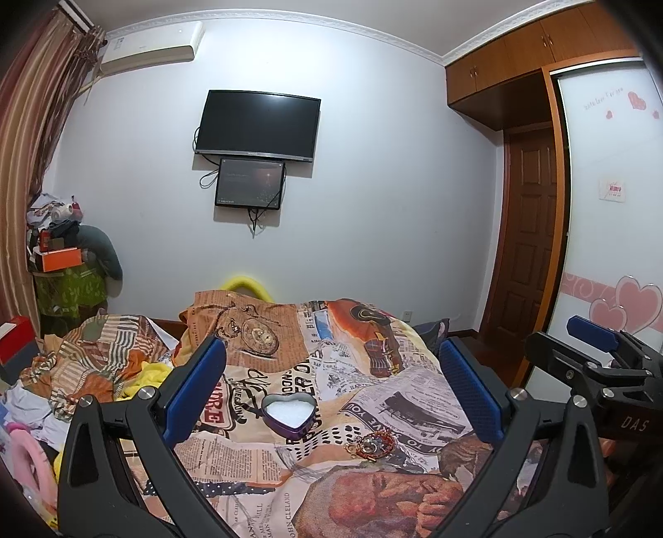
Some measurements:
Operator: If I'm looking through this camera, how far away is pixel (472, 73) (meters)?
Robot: 1.284 meters.
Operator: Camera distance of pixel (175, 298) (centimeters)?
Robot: 143.6 centimeters.
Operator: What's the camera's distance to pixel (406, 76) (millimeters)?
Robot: 1535 millimeters.
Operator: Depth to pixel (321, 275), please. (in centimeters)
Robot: 167.7 centimeters.
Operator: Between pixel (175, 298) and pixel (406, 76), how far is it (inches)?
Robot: 92.8 inches.
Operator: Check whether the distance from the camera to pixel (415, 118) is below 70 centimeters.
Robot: No.
